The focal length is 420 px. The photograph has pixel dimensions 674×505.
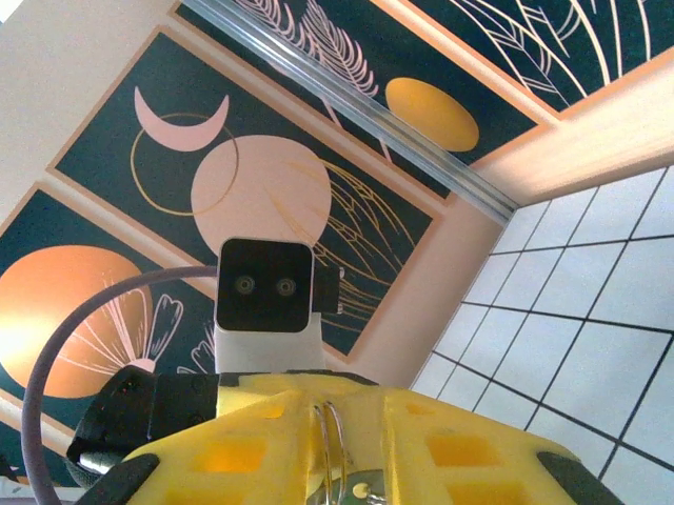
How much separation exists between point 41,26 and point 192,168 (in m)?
0.35

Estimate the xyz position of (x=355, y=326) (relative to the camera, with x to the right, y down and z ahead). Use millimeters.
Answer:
(34, 128, 765)

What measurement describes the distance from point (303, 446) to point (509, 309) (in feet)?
1.84

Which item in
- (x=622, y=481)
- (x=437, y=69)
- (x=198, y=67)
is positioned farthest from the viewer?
(x=198, y=67)

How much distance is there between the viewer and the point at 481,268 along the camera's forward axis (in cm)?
73.8

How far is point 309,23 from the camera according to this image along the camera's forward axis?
65.6cm

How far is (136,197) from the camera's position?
2.380ft

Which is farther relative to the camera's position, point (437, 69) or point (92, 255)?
point (92, 255)

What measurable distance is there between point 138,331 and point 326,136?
0.48m

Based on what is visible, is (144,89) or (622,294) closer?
(622,294)

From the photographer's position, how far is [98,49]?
72.6cm

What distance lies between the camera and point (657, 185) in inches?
17.90

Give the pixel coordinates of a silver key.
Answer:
[364,490]

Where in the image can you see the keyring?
(336, 442)

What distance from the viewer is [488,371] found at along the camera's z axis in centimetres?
53.5

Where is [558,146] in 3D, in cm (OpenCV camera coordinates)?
(30.9, -15.3, 57.5)

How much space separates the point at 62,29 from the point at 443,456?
36.33 inches

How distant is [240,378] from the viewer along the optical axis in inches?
5.55

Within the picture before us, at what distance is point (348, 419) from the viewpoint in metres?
0.10
